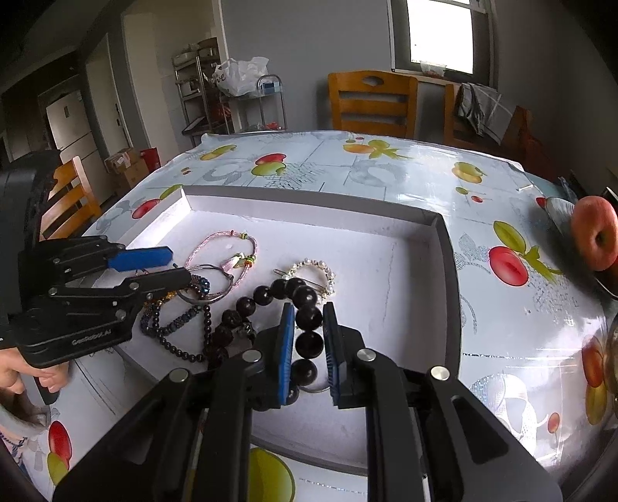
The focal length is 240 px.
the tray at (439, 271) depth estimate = 15 centimetres
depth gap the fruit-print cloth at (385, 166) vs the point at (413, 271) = 15 centimetres
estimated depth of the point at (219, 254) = 22 centimetres
